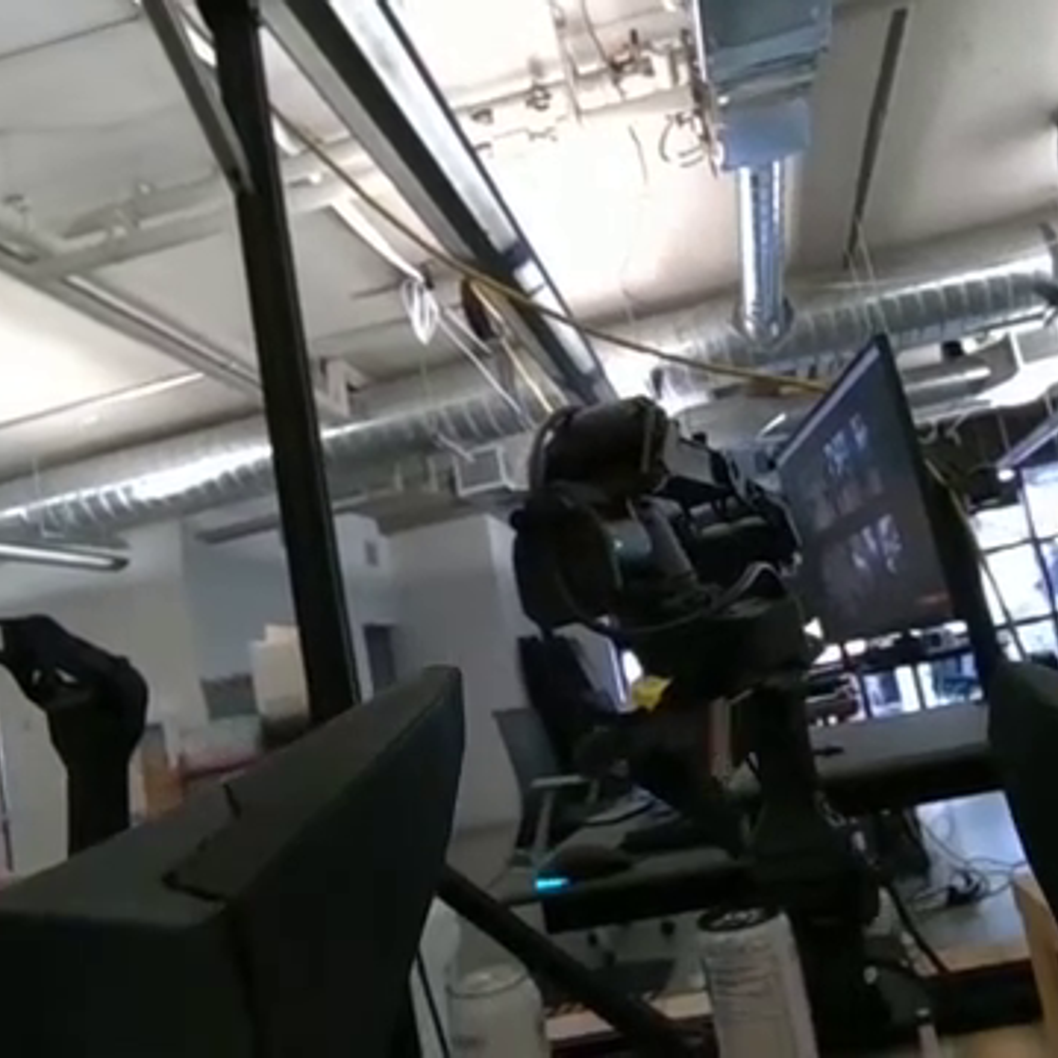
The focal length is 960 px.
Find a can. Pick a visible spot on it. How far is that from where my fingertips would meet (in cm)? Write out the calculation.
Where the fingertips would meet: at (739, 696), depth ≈ 10.9 cm
Can: at (750, 953), depth ≈ 50.6 cm
Forward = object depth − fingertip depth = 50.6 − 10.9 = 39.7 cm
Right of the fingertips ≈ 4.5 cm
Down from the fingertips ≈ 20.5 cm
Total distance = √(forward² + right² + down²) = √(39.7² + 4.5² + 20.5²) = 44.9 cm
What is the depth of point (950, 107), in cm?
365.5
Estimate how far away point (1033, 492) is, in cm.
568.1
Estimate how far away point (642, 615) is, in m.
0.556
